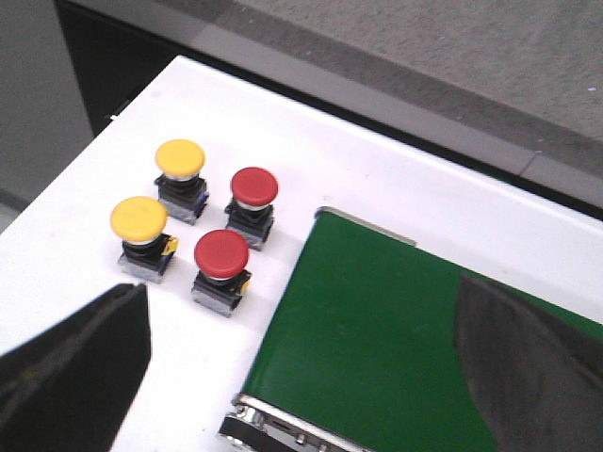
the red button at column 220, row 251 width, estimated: 3.7 cm.
